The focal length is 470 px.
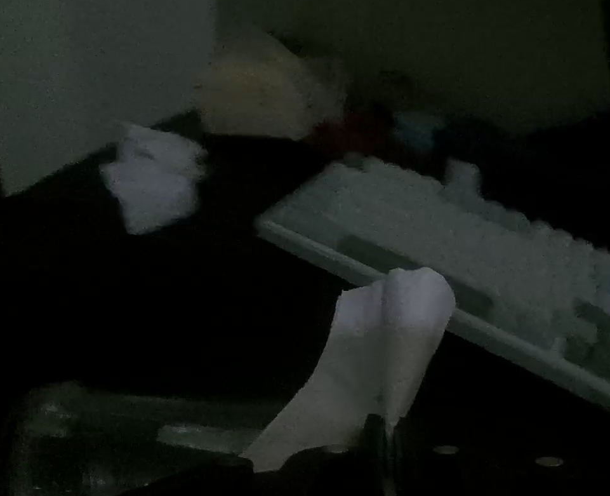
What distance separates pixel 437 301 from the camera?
151 millimetres

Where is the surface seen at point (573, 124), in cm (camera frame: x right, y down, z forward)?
(27.9, -14.2, 43.9)

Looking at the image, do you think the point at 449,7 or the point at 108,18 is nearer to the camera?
the point at 449,7

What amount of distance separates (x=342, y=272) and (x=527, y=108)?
30.2 centimetres

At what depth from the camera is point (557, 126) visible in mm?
453

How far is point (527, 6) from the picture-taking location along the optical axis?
0.412 m

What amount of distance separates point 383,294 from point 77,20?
44.63 inches

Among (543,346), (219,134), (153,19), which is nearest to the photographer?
(543,346)

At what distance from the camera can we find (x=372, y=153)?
469 mm

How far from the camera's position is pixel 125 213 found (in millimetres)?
403

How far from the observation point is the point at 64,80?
1.052m

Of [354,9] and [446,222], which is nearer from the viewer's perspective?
[446,222]

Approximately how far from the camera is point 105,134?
1090 mm

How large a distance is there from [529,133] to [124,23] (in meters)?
0.799

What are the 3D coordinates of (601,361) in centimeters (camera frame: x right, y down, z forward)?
(18.6, 6.8, 25.1)

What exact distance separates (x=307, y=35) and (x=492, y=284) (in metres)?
0.466

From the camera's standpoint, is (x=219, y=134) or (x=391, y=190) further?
(x=219, y=134)

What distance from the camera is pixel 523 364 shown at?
270 millimetres

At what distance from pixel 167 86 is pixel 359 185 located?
2.027 feet

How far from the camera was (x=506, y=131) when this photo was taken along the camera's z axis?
0.497 m

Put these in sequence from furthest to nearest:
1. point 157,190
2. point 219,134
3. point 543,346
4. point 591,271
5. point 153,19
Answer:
point 153,19, point 219,134, point 157,190, point 591,271, point 543,346

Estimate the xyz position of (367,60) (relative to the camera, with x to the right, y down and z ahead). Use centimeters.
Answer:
(7.2, -24.3, 57.7)

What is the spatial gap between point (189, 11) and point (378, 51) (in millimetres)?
377
